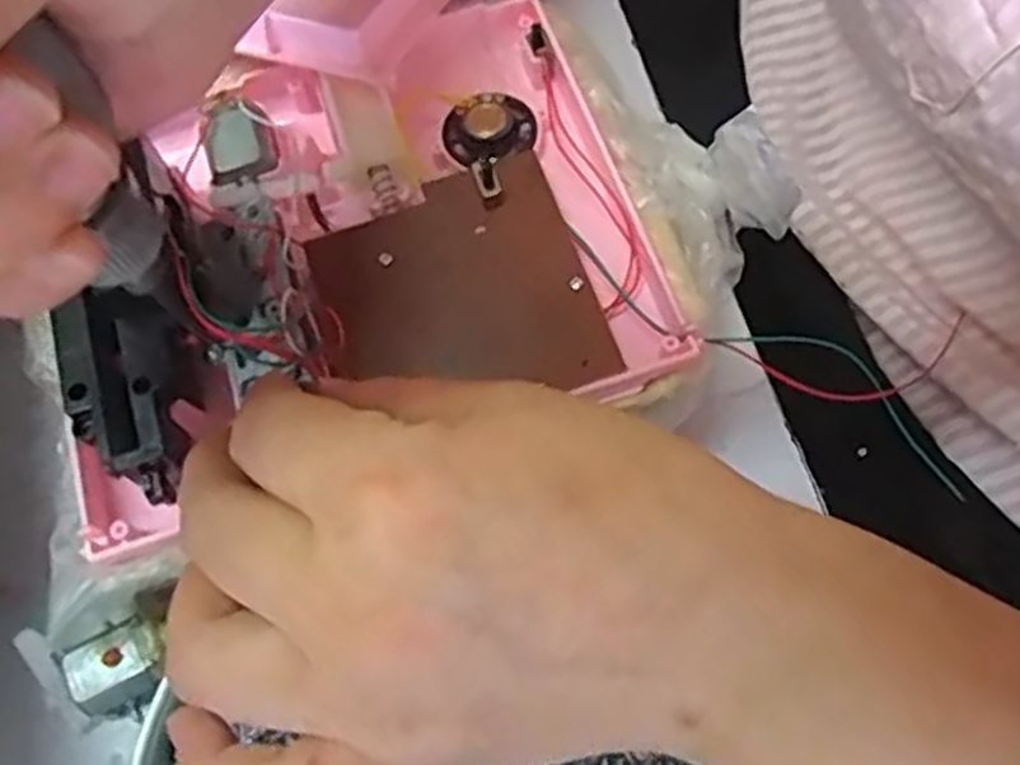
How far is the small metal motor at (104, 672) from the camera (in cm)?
24.0
